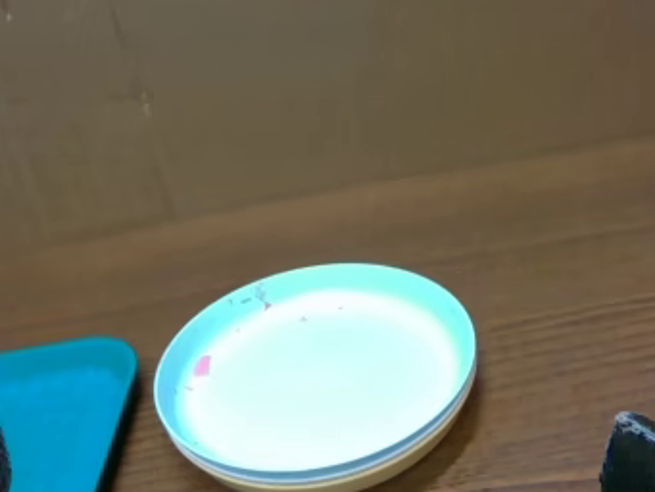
The surface at <158, 12> is how far from the camera?

approx. 56.2 centimeters

please estimate depth for the surface at <33, 316>

approx. 52.6 centimeters

What distance separates the surface at <615, 177> from the camera?

approx. 55.1 centimeters

The surface at <538, 393> is how far from the camera?

approx. 34.9 centimeters

If you measured from the camera, would the surface at <346, 10> or the surface at <634, 285> be closer?

the surface at <634, 285>

